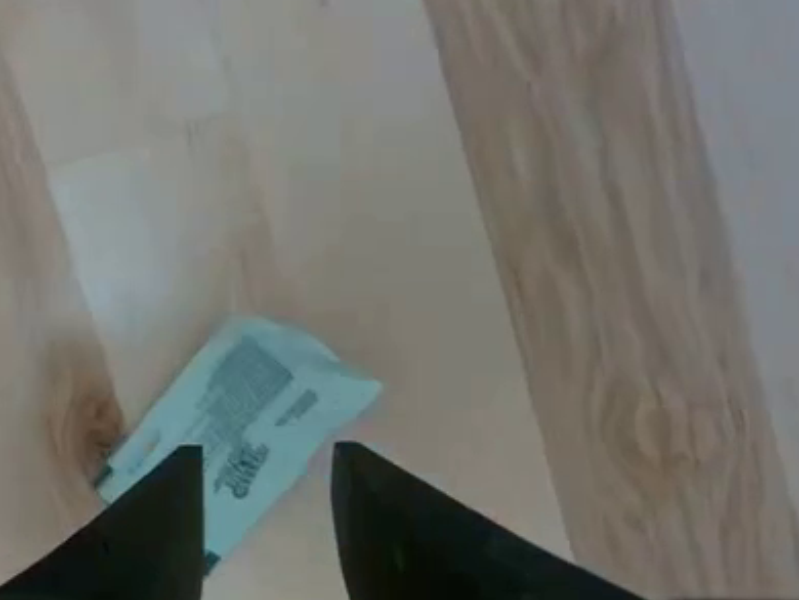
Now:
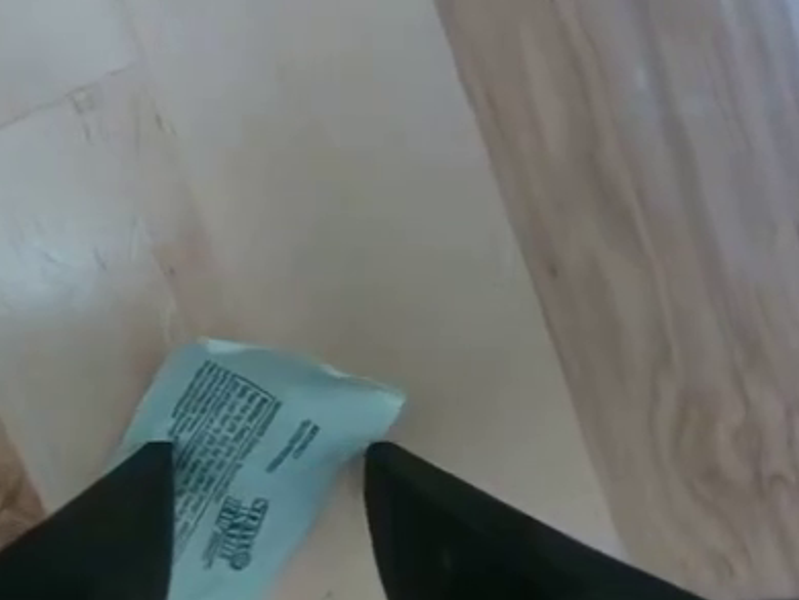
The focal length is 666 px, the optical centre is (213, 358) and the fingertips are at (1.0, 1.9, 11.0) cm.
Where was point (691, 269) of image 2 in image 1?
[620, 290]
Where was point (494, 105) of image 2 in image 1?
[482, 159]
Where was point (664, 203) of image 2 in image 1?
[602, 241]
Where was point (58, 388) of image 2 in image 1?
[144, 336]
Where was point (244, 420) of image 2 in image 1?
[264, 384]
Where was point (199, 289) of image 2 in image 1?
[260, 271]
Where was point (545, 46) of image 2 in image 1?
[522, 120]
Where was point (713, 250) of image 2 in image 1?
[638, 278]
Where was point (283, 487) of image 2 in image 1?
[283, 438]
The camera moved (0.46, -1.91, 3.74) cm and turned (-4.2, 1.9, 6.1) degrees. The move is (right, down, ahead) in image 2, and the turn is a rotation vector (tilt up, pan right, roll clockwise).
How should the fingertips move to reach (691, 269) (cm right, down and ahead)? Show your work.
Match in image 1: (620, 290)
Lens distortion: small
Without the rotation = (620, 290) rotated by (4.2, -1.9, -6.1) degrees = (583, 200)
Disparity in x = 583 - 691 = -108 px
Pixels from centre = 583 - 213 = 370 px
Depth = (focal length * move right - pixels from centre * move ahead) / disparity = (666 * 0.46 - 370 * 3.74) / (-108) = (306.36 - 1383.8) / (-108) = -1077.44 / (-108) = 10.0 cm
Right of the camera = (x - centre x) * depth / focal length = (691 - 213) * 10.0 / 666 = 7.2 cm
Down from the camera = (y - centre y) * depth / focal length = (269 - 358) * 10.0 / 666 = -1.3 cm
Offset = (right, down, depth) - fingertips = (7.2, -1.3, 10.0) - (1.0, 1.9, 11.0) = (6.2, -3.2, -1.0) cm
If I closed now, would that point be between the fingertips? no
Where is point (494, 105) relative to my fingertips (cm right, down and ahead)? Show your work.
Match in image 1: (482, 159)
Lens distortion: small
Without the rotation = (482, 159) rotated by (4.2, -1.9, -6.1) degrees = (438, 80)
Disparity in x = 438 - 494 = -56 px
Pixels from centre = 438 - 213 = 225 px
Depth = (focal length * move right - pixels from centre * move ahead) / disparity = (666 * 0.46 - 225 * 3.74) / (-56) = (306.36 - 841.5) / (-56) = -535.14 / (-56) = 9.6 cm
Right of the camera = (x - centre x) * depth / focal length = (494 - 213) * 9.6 / 666 = 4.1 cm
Down from the camera = (y - centre y) * depth / focal length = (105 - 358) * 9.6 / 666 = -3.6 cm
Offset = (right, down, depth) - fingertips = (4.1, -3.6, 9.6) - (1.0, 1.9, 11.0) = (3.1, -5.5, -1.4) cm
If I closed now, would that point be between the fingertips? no
